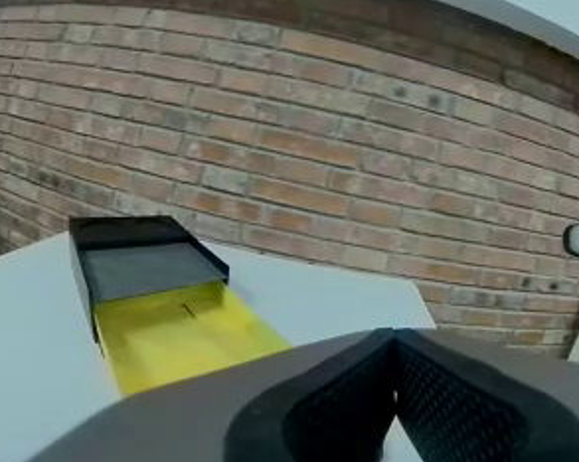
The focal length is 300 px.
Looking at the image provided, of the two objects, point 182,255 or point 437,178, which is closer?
point 182,255

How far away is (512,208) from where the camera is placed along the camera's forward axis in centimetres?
60.5

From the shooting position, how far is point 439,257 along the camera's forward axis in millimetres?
674

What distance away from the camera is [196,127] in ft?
2.30

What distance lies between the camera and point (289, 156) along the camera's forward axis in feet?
2.23

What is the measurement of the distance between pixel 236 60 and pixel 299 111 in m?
0.19

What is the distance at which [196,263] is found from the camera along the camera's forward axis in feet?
1.68

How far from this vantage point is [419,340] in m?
0.10

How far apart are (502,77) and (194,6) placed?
77.9cm

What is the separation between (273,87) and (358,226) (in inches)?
14.80

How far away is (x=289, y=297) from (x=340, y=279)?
0.15 meters

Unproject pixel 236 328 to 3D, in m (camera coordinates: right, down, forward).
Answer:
(-0.081, 0.142, 0.451)

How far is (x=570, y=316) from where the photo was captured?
64.9cm

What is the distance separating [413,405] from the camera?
9.5cm

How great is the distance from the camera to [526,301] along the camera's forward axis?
661mm

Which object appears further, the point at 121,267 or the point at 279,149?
the point at 279,149

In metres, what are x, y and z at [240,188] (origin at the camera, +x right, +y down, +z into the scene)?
(-0.117, -0.098, 0.720)

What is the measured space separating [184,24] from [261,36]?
20.3 centimetres

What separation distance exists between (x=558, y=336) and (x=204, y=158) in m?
1.14

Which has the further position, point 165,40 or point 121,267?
point 165,40

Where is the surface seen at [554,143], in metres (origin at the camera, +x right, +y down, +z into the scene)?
(0.661, -0.214, 0.537)
